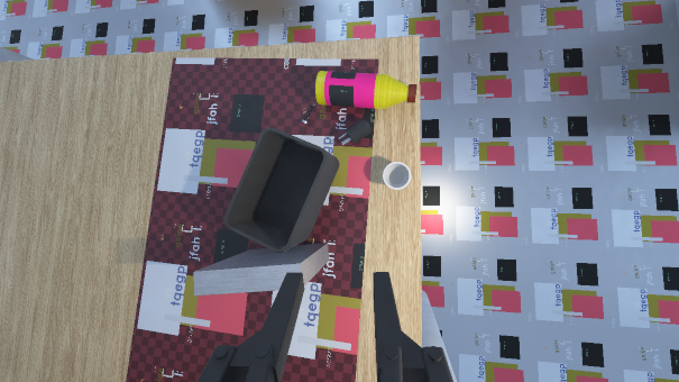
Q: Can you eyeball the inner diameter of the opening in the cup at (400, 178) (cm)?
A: 3.9 cm
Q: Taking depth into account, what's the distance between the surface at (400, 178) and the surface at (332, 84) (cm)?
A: 19.4 cm
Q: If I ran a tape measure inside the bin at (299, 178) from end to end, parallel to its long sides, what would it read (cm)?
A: 15.6 cm
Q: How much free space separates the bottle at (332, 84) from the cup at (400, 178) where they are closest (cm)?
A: 9.4 cm
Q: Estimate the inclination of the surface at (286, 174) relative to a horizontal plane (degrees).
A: 0 deg
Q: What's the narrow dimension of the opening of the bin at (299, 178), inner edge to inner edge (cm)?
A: 10.2 cm
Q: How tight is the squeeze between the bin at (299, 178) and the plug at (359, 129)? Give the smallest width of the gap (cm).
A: 2.4 cm
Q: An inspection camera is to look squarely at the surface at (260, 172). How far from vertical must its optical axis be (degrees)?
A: 90 deg
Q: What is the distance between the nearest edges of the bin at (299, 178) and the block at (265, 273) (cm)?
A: 0.6 cm
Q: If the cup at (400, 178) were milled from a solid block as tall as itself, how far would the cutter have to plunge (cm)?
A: 3.7 cm
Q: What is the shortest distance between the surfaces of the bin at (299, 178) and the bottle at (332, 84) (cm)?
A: 7.3 cm
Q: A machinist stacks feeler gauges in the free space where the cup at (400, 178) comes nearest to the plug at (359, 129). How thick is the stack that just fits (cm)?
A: 6.7 cm
